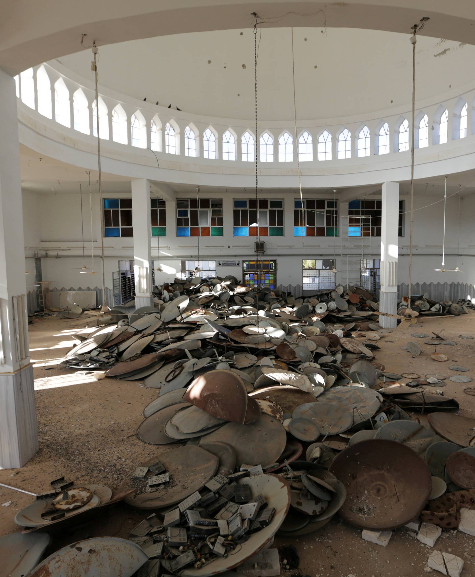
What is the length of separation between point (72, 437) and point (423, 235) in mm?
21303

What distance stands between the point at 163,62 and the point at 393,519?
607 inches

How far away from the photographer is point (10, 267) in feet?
16.0

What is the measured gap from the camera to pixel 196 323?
419 inches

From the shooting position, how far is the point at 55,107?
10.8 metres

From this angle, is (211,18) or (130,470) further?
(130,470)

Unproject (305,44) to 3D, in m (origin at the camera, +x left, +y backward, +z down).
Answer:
(-2.56, -13.89, -9.18)

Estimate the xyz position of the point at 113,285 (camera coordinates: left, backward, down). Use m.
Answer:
(6.80, -20.23, -0.19)

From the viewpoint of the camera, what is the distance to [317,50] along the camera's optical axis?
46.3 feet

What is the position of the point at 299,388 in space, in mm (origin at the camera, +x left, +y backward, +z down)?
(-1078, -6414, 1743)

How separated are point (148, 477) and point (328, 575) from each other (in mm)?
2314

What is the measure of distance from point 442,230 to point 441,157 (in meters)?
9.10

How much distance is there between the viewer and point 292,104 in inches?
630

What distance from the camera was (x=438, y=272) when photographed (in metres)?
21.9

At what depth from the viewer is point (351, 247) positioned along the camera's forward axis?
21172 millimetres

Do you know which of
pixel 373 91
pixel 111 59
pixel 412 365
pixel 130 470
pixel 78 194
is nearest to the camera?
pixel 130 470

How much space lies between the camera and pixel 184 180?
15289 millimetres

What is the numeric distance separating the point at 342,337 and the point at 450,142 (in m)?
8.46

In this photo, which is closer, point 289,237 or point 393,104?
point 393,104

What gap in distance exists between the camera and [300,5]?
3.98 metres

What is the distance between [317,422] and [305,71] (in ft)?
47.3

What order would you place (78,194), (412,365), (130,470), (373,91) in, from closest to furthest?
(130,470), (412,365), (373,91), (78,194)

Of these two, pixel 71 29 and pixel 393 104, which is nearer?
pixel 71 29
